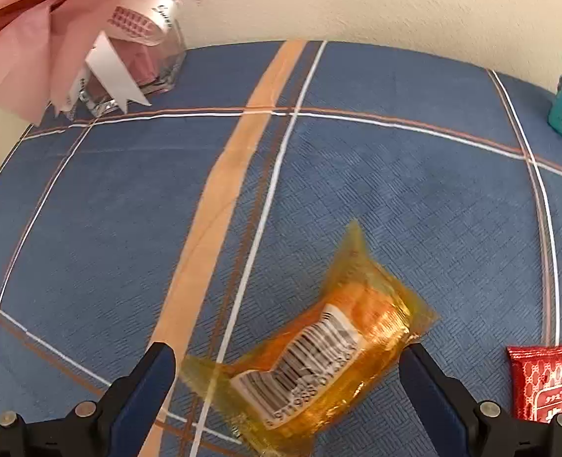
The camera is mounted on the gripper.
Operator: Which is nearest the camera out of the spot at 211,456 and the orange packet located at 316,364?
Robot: Of the orange packet located at 316,364 and the spot at 211,456, the one nearer the lens is the orange packet located at 316,364.
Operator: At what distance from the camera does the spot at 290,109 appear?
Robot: The range from the camera to the spot at 290,109 is 237 mm.
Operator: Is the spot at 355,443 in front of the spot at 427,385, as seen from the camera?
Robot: no
